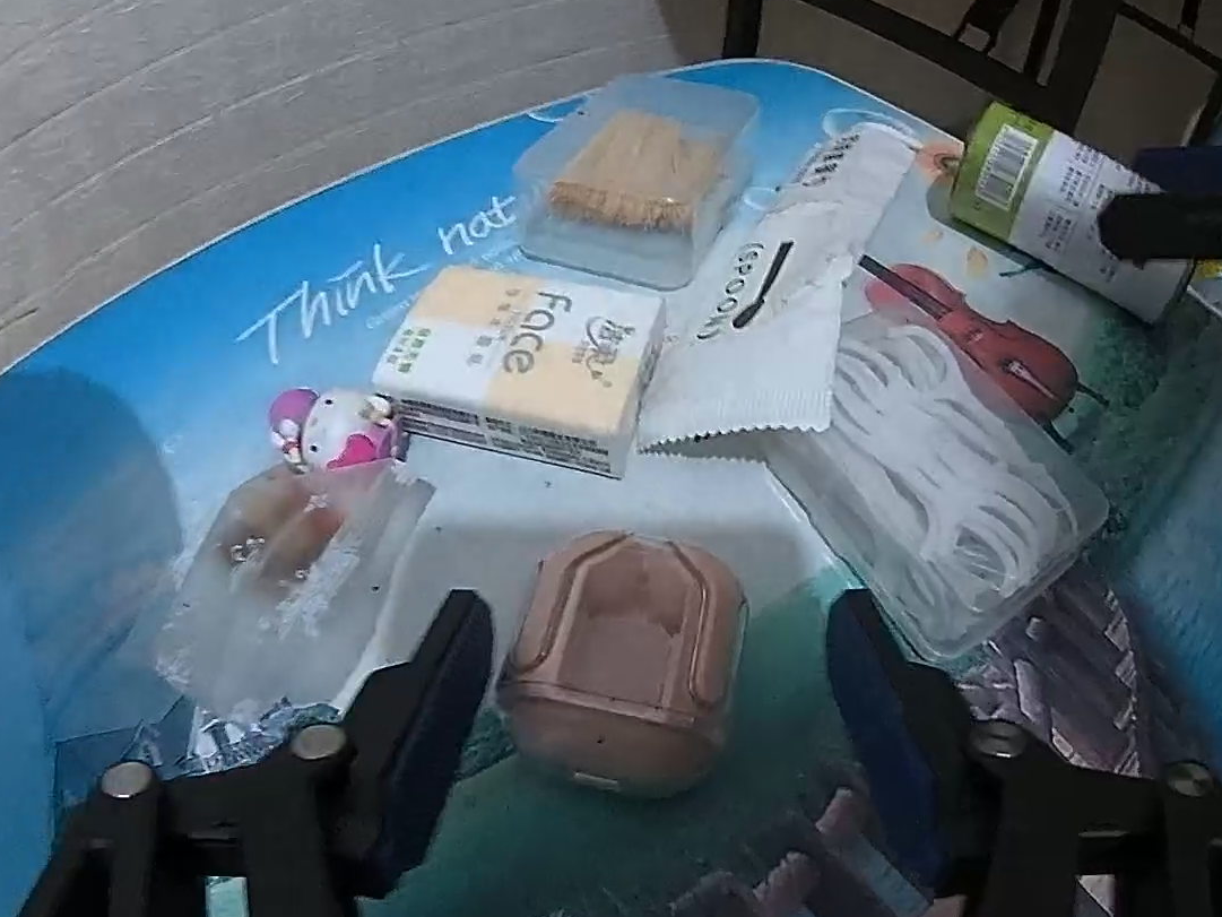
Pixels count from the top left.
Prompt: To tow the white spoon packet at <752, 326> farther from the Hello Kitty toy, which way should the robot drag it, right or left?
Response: right

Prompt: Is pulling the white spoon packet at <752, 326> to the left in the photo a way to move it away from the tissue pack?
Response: no

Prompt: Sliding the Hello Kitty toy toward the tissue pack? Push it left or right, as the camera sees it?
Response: right

